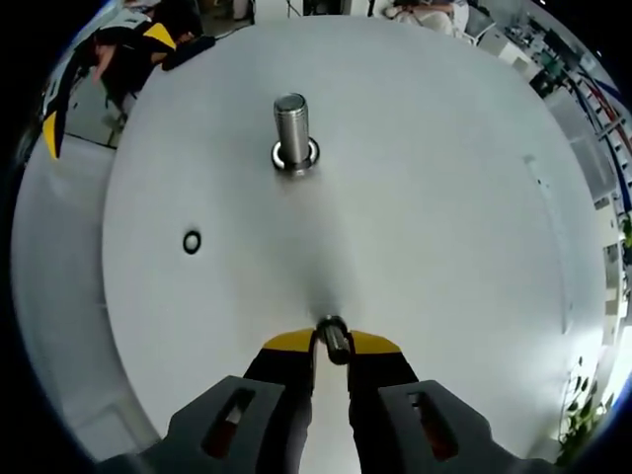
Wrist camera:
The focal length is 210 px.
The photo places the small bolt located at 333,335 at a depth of 0.114 metres.
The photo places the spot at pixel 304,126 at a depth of 0.109 metres.
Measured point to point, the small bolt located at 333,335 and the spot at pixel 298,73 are 0.266 metres apart.
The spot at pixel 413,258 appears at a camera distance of 0.147 metres.
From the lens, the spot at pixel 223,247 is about 0.143 metres away.
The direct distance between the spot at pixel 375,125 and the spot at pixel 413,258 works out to 0.125 metres.
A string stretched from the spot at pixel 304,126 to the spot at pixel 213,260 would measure 0.112 metres.
